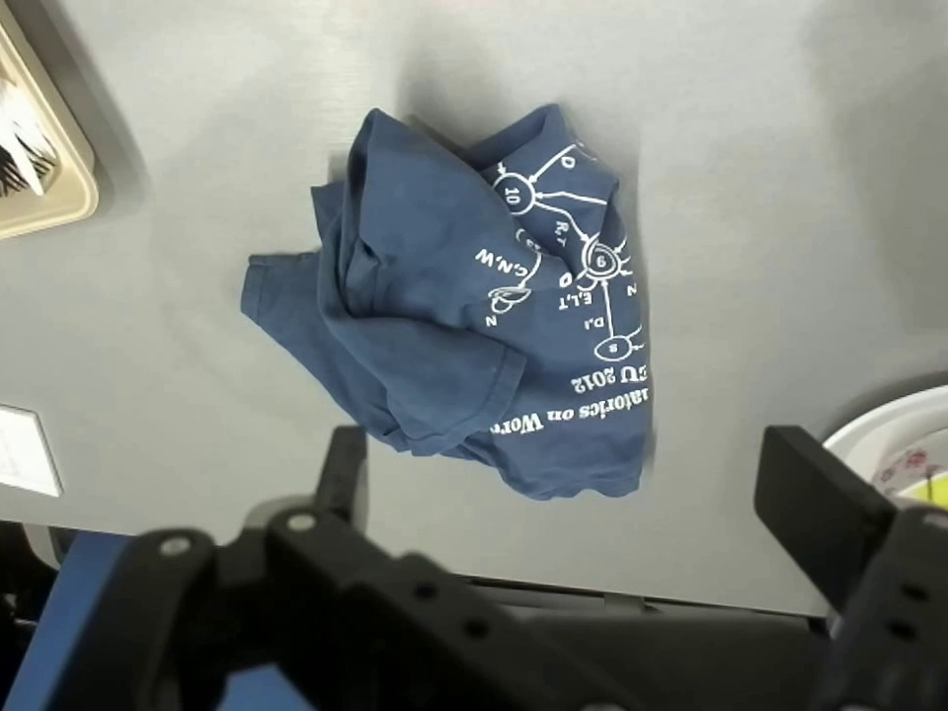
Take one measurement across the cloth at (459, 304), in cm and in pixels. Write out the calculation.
Real size ~ 29.5 cm
Endpoints: (242, 309), (638, 300)
Size in the image = sqrt((638 - 242)**2 + (309 - 300)**2) = 396 px
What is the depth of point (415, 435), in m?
0.569
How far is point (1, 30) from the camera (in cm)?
43.0
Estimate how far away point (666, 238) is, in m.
0.483
